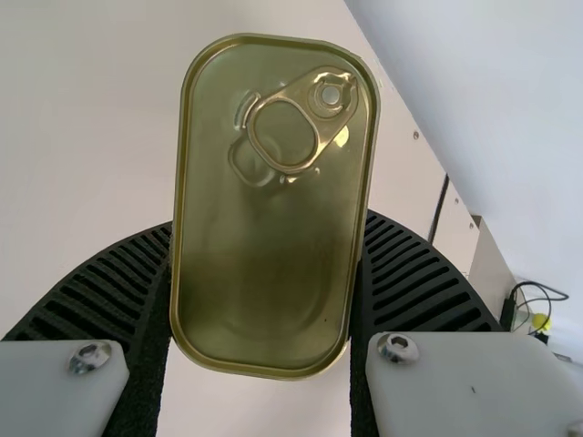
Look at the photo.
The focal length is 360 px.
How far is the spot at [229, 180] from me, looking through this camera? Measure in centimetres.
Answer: In this image, the depth of the spot at [229, 180] is roughly 9.7 cm.
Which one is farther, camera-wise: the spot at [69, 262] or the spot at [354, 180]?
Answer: Of the pair the spot at [69, 262] and the spot at [354, 180], the one farther out is the spot at [69, 262].
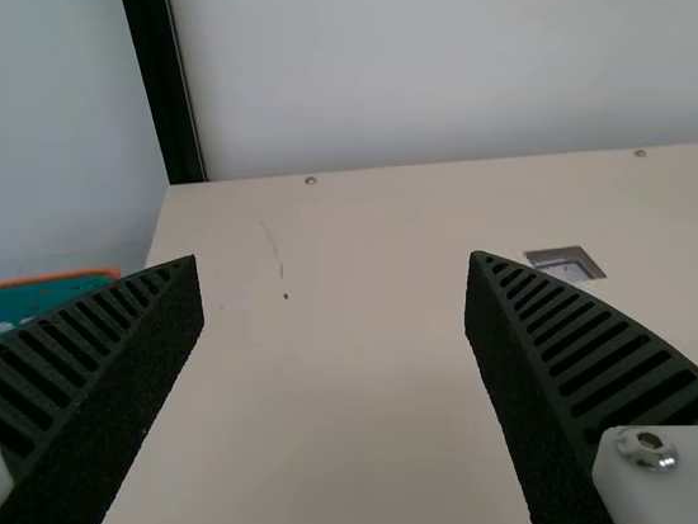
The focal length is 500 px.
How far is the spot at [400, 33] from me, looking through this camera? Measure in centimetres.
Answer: In this image, the depth of the spot at [400, 33] is roughly 58.2 cm.
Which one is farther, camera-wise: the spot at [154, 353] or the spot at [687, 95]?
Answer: Of the pair the spot at [154, 353] and the spot at [687, 95], the one farther out is the spot at [687, 95].
